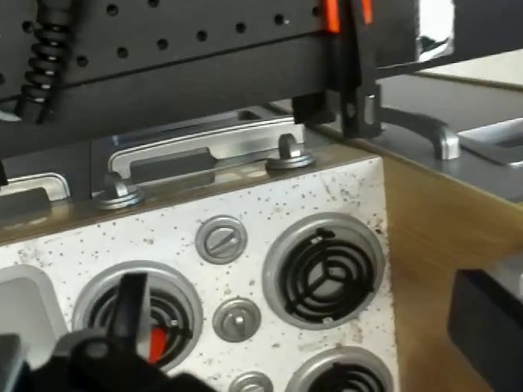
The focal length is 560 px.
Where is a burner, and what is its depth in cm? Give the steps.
Location: (325, 257)
Edges: (278, 315), (366, 227)
Apparent size = √((366 - 278)² + (315 - 227)²) = 124 px
True size ≈ 12.7 cm
Depth = focal length × true size / apparent size = 560 × 12.7 / 124 = 57.4 cm
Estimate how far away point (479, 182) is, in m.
0.451
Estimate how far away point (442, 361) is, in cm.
52.3
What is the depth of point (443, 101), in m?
0.696
